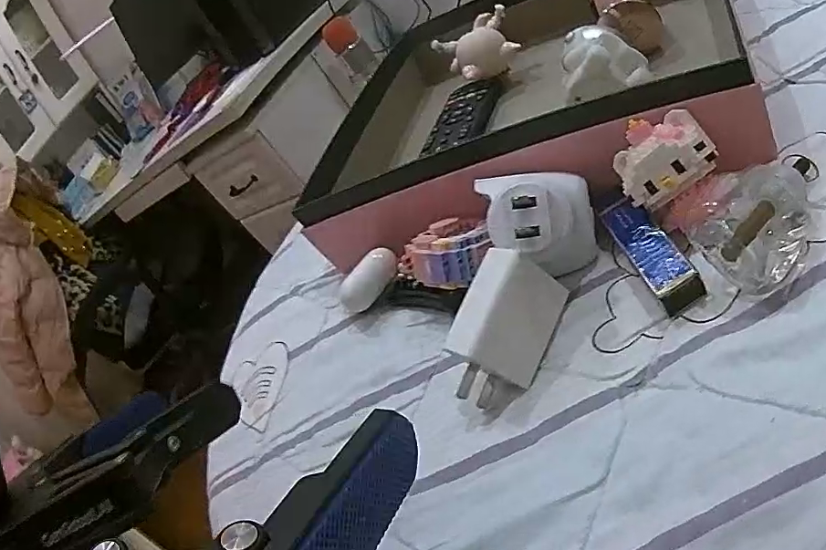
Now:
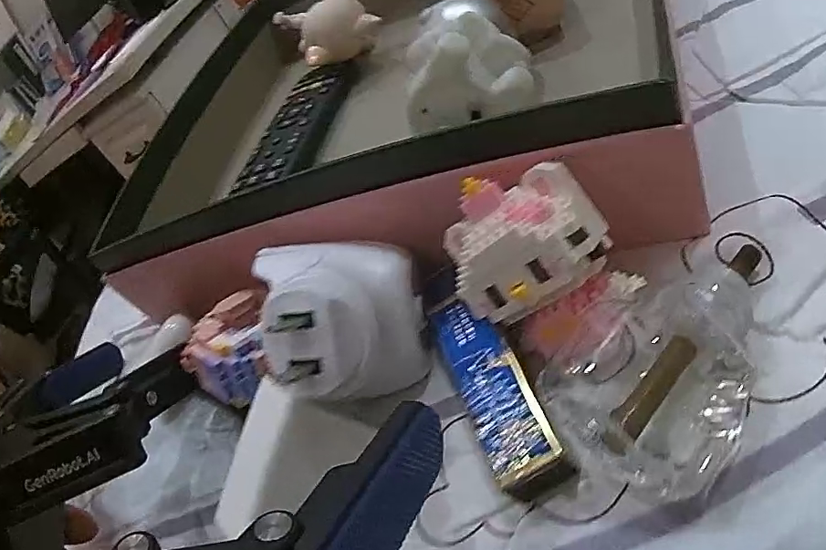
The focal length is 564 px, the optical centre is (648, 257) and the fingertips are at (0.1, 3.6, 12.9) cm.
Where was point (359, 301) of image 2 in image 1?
[561, 196]
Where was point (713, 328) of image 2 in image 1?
[785, 194]
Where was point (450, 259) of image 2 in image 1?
[616, 176]
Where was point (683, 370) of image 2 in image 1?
[767, 220]
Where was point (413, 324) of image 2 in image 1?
[590, 220]
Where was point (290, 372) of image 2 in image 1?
[514, 240]
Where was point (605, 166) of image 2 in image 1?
[711, 115]
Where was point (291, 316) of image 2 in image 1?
[520, 199]
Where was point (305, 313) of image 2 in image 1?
[530, 197]
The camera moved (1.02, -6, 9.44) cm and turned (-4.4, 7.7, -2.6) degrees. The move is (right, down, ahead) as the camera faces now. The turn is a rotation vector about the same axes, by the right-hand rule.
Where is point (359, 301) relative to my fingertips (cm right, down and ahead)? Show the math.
In image 1: (561, 196)
Lens distortion: noticeable, but triangulation still works here
Without the rotation = (561, 196) rotated by (4.4, -7.7, 2.6) degrees = (484, 143)
Disparity in y = 143 - 301 = -158 px
Pixels from centre = 143 - 257 = -114 px
Depth = (focal length * move down - pixels from centre * move ahead) / disparity = (564 * (-6) - (-114) * 9.44) / (-158) = (-3384 - (-1076.16)) / (-158) = -2307.84 / (-158) = 14.6 cm
Right of the camera: about -8.3 cm
Down from the camera: about 1.3 cm
From the fingertips = (right, down, depth) - fingertips = (-8.3, 1.3, 14.6) - (0.1, 3.6, 12.9) = (-8.4, -2.3, 1.7) cm
If I closed now, would that point be between the fingertips? no
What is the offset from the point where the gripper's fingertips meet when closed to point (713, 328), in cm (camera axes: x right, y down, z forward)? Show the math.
In image 1: (785, 194)
Lens distortion: small
Without the rotation = (785, 194) rotated by (4.4, -7.7, 2.6) degrees = (711, 156)
Disparity in y = 156 - 328 = -172 px
Pixels from centre = 156 - 257 = -101 px
Depth = (focal length * move down - pixels from centre * move ahead) / disparity = (564 * (-6) - (-101) * 9.44) / (-172) = (-3384 - (-953.44)) / (-172) = -2430.56 / (-172) = 14.1 cm
Right of the camera = (x - centre x) * depth / focal length = (713 - 648) * 14.1 / 564 = 1.6 cm
Down from the camera = (y - centre y) * depth / focal length = (328 - 257) * 14.1 / 564 = 1.8 cm
From the fingertips = (right, down, depth) - fingertips = (1.6, 1.8, 14.1) - (0.1, 3.6, 12.9) = (1.5, -1.8, 1.2) cm
If I closed now, would that point be between the fingertips? no
